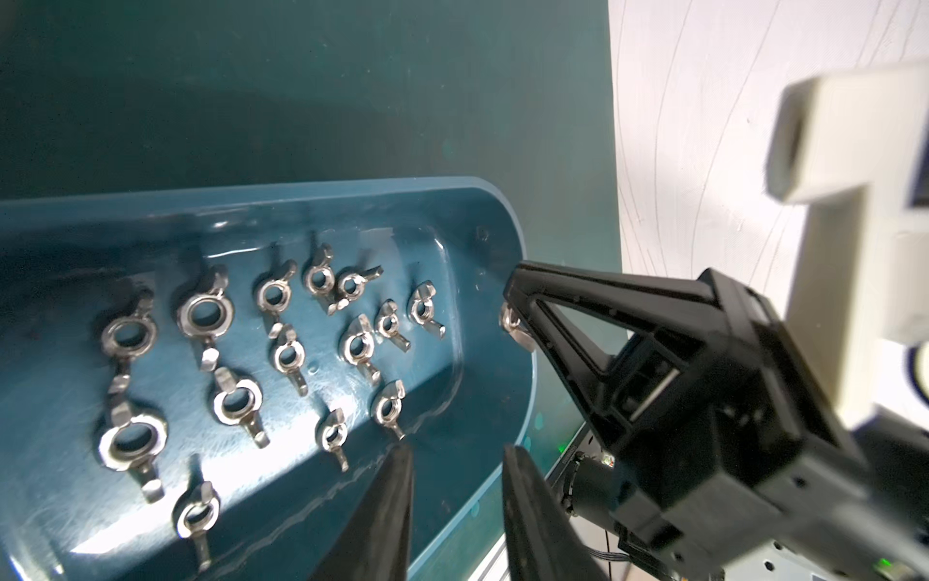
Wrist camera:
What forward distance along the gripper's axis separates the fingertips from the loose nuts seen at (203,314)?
5.7 centimetres more.

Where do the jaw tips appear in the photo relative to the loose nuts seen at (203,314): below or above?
In the photo, the jaw tips are below the loose nuts seen at (203,314).

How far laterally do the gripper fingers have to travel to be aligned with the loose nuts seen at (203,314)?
From here, 11.1 centimetres left.

